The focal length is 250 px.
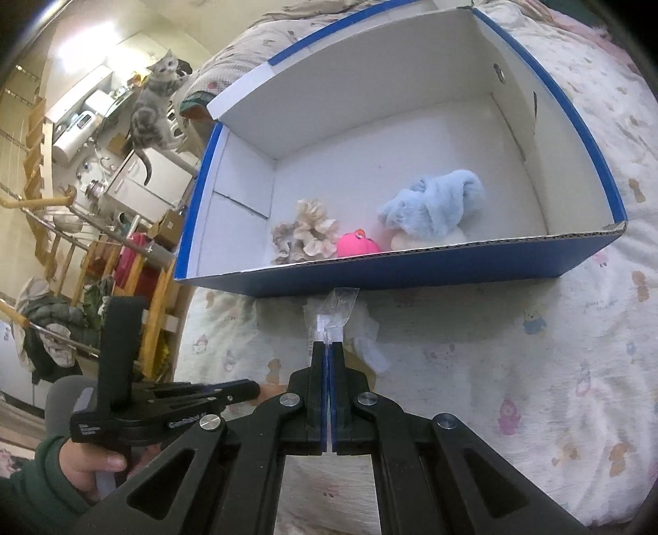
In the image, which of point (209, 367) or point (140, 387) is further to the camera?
point (209, 367)

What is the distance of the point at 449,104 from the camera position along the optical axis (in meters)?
0.21

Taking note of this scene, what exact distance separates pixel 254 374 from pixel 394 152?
0.955 feet

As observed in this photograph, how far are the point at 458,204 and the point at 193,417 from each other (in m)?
0.23

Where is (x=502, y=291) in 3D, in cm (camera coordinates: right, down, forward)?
(13.8, 0.5, 16.5)

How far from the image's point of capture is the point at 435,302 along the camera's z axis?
19.4 cm

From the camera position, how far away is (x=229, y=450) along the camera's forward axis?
0.197 feet

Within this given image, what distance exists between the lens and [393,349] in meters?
0.20

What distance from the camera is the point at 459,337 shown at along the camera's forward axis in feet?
0.57

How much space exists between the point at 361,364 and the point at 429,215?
0.413ft

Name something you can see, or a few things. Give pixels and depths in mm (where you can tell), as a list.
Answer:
- cat (154,110): 659 mm
- clear plastic packet (333,310)
- pink toy (357,246): 208 mm

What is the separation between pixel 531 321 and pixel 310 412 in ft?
0.57

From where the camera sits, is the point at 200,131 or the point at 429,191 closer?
the point at 429,191

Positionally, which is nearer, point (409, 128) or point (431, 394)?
point (431, 394)

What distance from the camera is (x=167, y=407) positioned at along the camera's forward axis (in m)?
0.13

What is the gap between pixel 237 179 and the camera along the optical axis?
11.57 inches

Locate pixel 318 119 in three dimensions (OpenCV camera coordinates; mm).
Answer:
(-12, -212, 275)

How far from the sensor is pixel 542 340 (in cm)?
13.2
